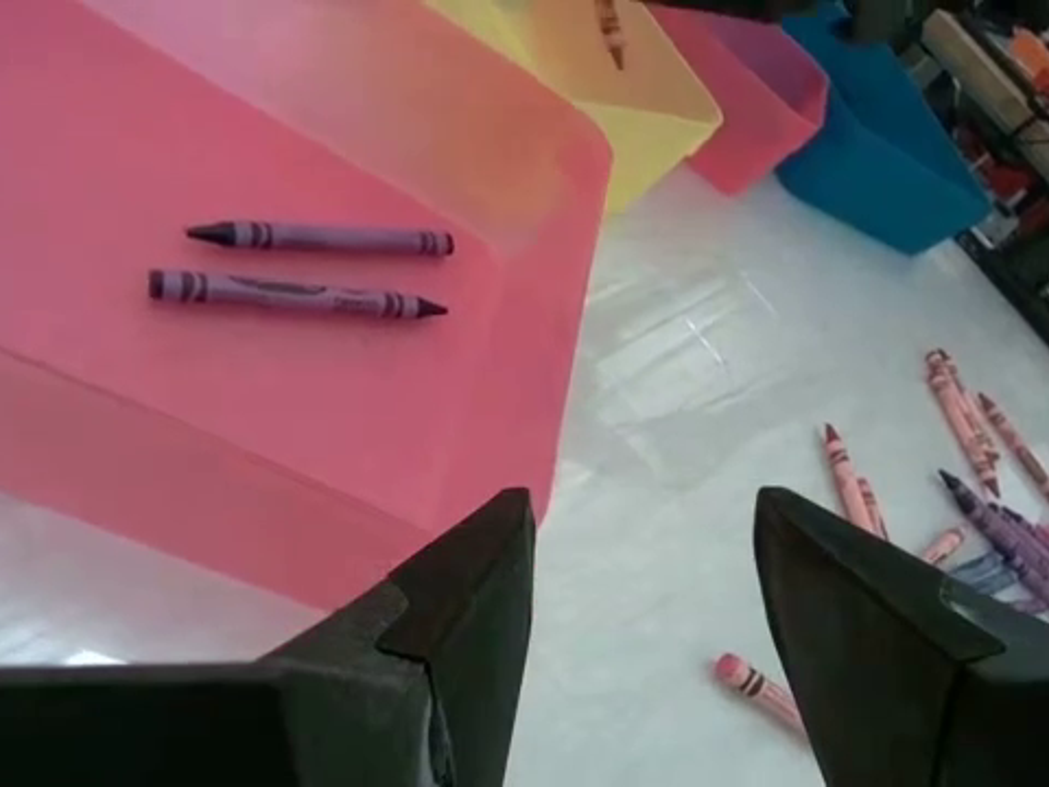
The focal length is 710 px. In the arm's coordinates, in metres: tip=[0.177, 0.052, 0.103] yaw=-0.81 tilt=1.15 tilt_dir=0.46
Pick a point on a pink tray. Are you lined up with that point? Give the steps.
Pink tray: pixel (278, 440)
Going straight down, the gripper lands at: (378, 714)
Error right in the picture: about -0.044 m
Error up in the picture: about 0.068 m
Picture right, in the arm's axes = (cos(yaw), sin(yaw)) = (cos(-0.81), sin(-0.81)) = (0.689, -0.724)
Picture up, in the arm's axes = (-sin(yaw), cos(yaw)) = (0.724, 0.689)
Move = error right * picture right + error up * picture up = -0.044 * (0.689, -0.724) + 0.068 * (0.724, 0.689) = (0.019, 0.079) m
New position = tip + move = (0.177, 0.052) + (0.019, 0.079) = (0.196, 0.131) m
Length of the move = sqrt(0.019^2 + 0.079^2) = 0.081 m
Lined up (within 0.02 m)? 0.081 >= 0.02, so no
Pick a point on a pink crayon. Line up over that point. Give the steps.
Pink crayon: pixel (735, 674)
Going straight down, the gripper lands at: (378, 714)
Error right in the picture: about 0.119 m
Error up in the picture: about 0.031 m
Picture right, in the arm's axes = (cos(yaw), sin(yaw)) = (cos(-0.81), sin(-0.81)) = (0.689, -0.724)
Picture up, in the arm's axes = (-sin(yaw), cos(yaw)) = (0.724, 0.689)
Move = error right * picture right + error up * picture up = 0.119 * (0.689, -0.724) + 0.031 * (0.724, 0.689) = (0.104, -0.065) m
New position = tip + move = (0.177, 0.052) + (0.104, -0.065) = (0.281, -0.013) m
Length of the move = sqrt(0.104^2 + (-0.065)^2) = 0.123 m
Lined up to begin with (within 0.02 m)? 0.123 >= 0.02, so no
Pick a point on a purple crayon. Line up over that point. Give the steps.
Purple crayon: pixel (175, 285)
Going straight down, the gripper lands at: (378, 714)
Error right in the picture: about -0.086 m
Error up in the picture: about 0.103 m
Picture right, in the arm's axes = (cos(yaw), sin(yaw)) = (cos(-0.81), sin(-0.81)) = (0.689, -0.724)
Picture up, in the arm's axes = (-sin(yaw), cos(yaw)) = (0.724, 0.689)
Move = error right * picture right + error up * picture up = -0.086 * (0.689, -0.724) + 0.103 * (0.724, 0.689) = (0.015, 0.133) m
New position = tip + move = (0.177, 0.052) + (0.015, 0.133) = (0.192, 0.185) m
Length of the move = sqrt(0.015^2 + 0.133^2) = 0.134 m
Lined up to begin with (within 0.02 m)? 0.134 >= 0.02, so no
